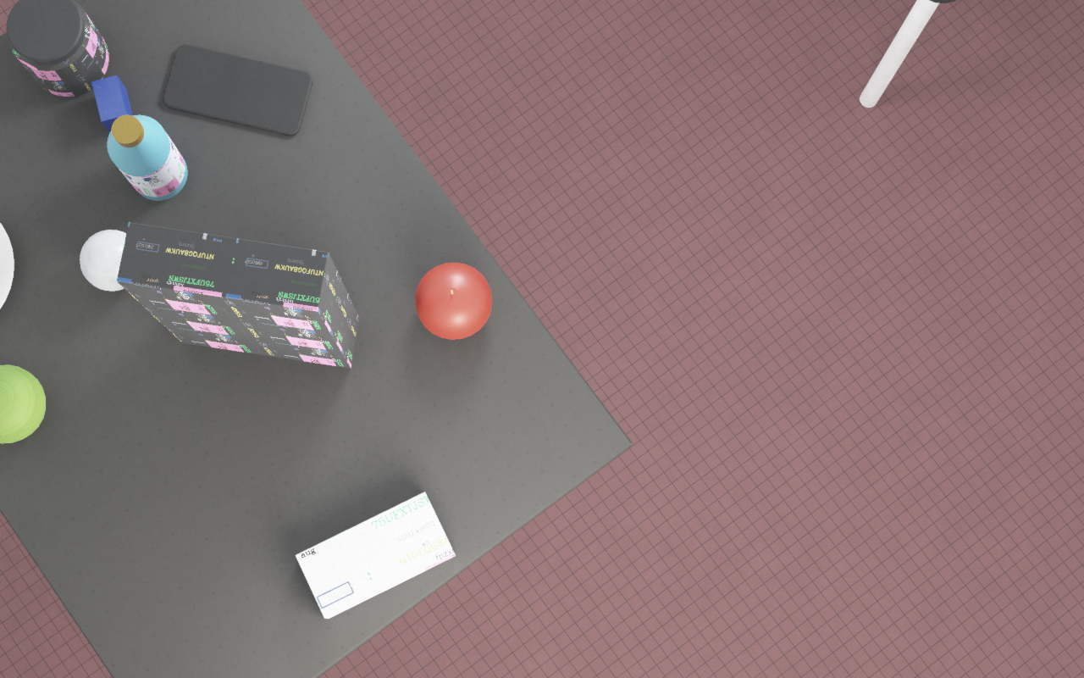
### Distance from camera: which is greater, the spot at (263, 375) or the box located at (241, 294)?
The spot at (263, 375)

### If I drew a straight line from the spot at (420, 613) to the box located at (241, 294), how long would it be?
1.10m

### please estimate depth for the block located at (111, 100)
1.78m

